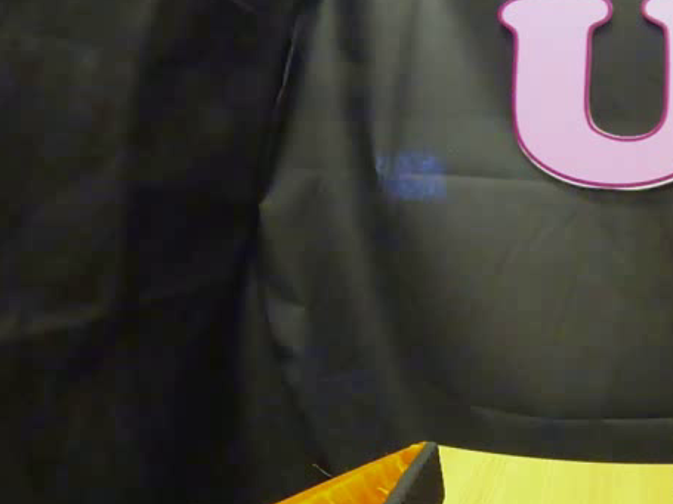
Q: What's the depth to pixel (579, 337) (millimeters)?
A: 521
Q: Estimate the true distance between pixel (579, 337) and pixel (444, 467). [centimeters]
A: 25.9
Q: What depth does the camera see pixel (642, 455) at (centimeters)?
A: 49.6
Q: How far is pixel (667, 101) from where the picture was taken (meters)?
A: 0.413
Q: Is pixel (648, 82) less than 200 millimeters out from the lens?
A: no
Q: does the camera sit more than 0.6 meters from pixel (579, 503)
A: no
